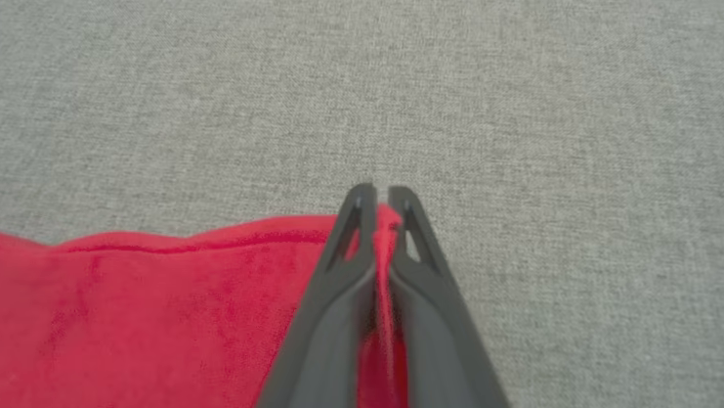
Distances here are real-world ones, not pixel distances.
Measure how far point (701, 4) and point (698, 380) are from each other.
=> 15.2 centimetres.
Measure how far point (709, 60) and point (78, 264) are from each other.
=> 22.7 centimetres.
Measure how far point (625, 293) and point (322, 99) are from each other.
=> 11.3 centimetres.
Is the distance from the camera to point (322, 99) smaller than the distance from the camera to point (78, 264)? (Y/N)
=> N.
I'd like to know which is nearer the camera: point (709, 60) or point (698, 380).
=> Point (698, 380).
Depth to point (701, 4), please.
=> 18.9 centimetres.
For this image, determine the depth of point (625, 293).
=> 13.6 centimetres.
